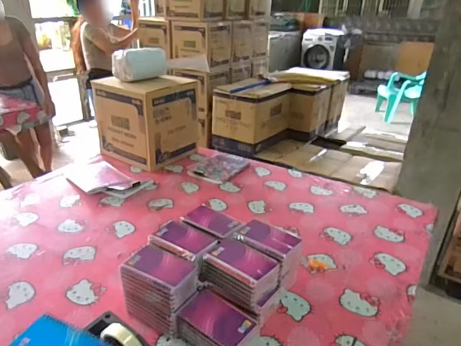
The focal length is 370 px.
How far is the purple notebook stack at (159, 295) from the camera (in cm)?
76.9
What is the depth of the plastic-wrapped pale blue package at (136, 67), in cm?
144.9
